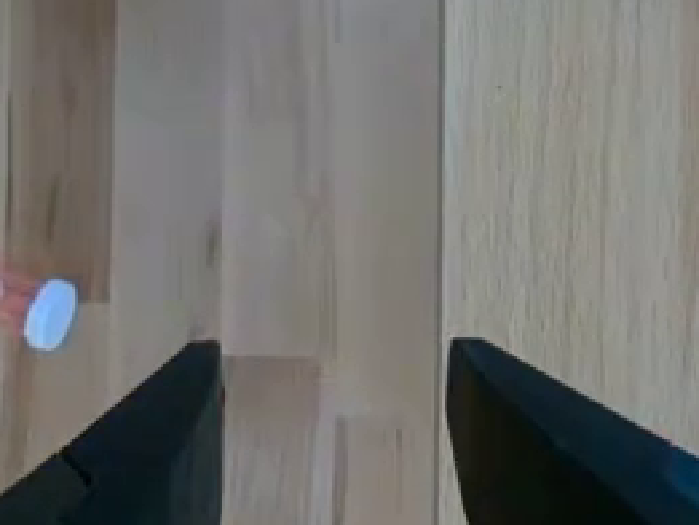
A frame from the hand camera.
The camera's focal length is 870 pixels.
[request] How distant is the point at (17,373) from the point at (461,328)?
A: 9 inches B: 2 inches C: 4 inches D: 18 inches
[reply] A
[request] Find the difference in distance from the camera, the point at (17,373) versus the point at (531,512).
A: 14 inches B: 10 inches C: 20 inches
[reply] B
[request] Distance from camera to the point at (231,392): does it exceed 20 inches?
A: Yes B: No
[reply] B
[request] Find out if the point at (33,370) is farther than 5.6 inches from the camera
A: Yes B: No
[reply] A
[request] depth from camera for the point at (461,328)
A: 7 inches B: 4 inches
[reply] A
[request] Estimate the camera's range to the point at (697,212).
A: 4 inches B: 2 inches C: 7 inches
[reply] C
